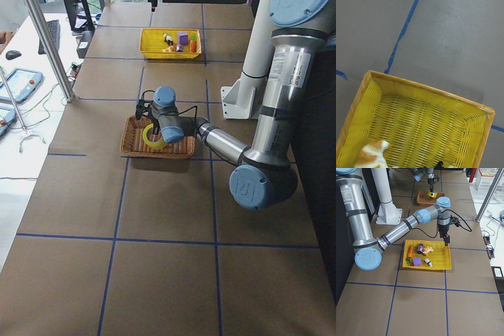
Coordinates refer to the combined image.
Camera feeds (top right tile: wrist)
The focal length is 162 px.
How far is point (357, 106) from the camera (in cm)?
31.4
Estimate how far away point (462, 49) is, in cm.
43.1
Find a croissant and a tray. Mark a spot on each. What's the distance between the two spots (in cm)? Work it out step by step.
Croissant: pixel (372, 157), depth ≈ 32.6 cm
Tray: pixel (429, 89), depth ≈ 33.6 cm
Gap in the image plane ≈ 17.9 cm
Depth gap = 33.6 - 32.6 = 1.0 cm
Straight-line distance = √(gap in the image plane² + depth gap²) = √(17.9² + 1.0²) = 17.9 cm
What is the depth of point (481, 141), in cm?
34.7
